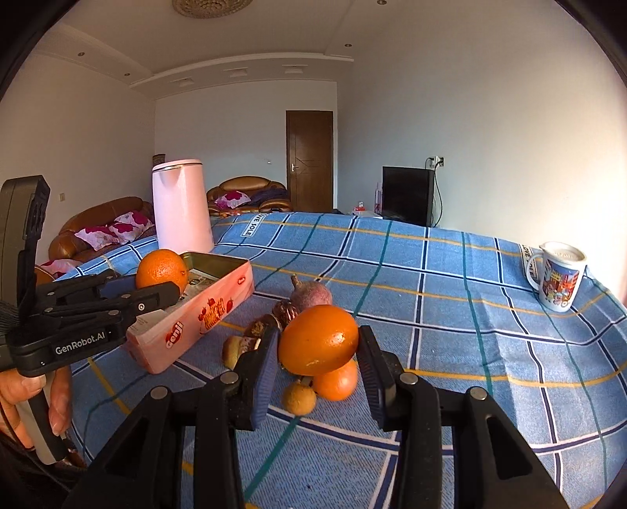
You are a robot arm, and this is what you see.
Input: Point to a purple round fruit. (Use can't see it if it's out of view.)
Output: (312, 295)
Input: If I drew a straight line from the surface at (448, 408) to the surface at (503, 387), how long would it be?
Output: approx 0.17m
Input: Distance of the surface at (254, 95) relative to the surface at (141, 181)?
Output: About 2.56m, straight-line.
